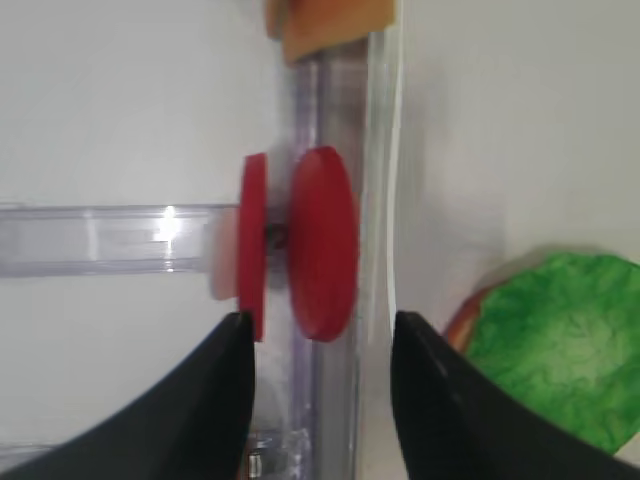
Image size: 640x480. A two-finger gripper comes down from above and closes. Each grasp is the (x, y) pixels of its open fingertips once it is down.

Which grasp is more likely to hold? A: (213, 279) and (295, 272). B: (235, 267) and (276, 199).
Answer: A

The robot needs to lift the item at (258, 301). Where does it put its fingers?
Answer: [[214, 232], [295, 234]]

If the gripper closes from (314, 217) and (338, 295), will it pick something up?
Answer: No

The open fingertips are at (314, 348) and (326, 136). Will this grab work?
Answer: Yes

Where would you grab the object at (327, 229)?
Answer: [[288, 245], [363, 247]]

